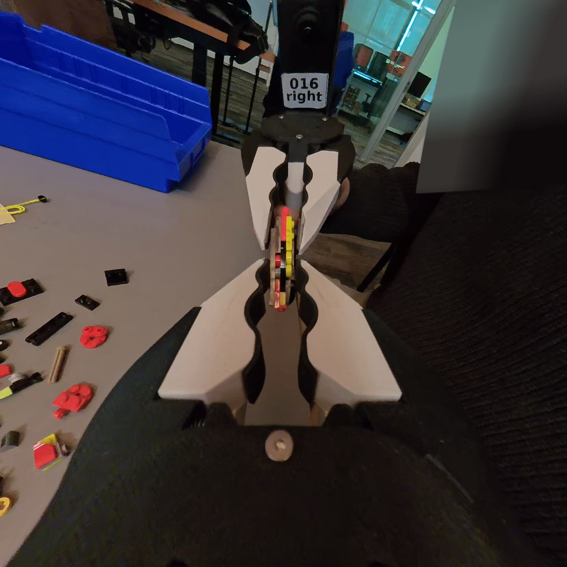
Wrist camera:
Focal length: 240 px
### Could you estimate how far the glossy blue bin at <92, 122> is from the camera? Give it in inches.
About 10.8 inches

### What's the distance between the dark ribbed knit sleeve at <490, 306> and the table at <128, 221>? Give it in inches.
About 14.6 inches

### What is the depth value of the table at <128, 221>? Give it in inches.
About 11.2 inches

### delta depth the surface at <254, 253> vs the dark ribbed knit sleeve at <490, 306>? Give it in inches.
About 5.3 inches

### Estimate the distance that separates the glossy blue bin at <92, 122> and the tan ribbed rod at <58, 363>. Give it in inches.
About 10.7 inches

